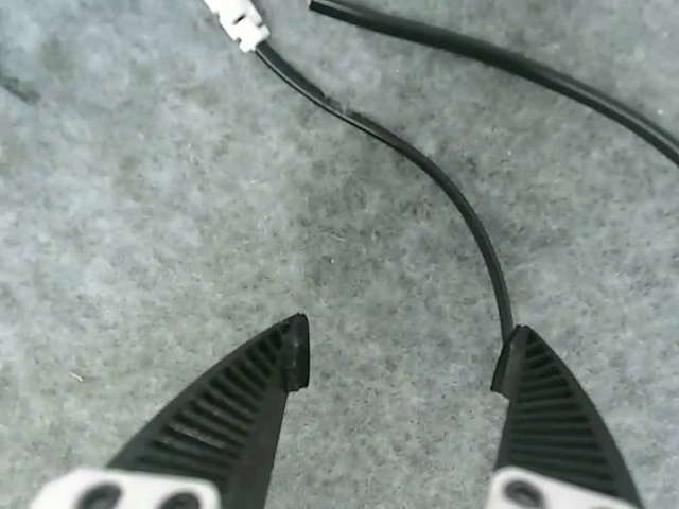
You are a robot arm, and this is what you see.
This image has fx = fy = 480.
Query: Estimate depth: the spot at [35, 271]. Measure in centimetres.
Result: 14
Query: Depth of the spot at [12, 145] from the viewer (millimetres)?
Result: 129
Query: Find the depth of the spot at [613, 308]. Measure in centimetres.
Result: 14
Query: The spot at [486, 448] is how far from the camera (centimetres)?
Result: 15
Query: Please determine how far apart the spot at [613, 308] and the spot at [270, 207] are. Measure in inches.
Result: 4
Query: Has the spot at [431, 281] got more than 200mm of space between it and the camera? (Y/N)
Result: N
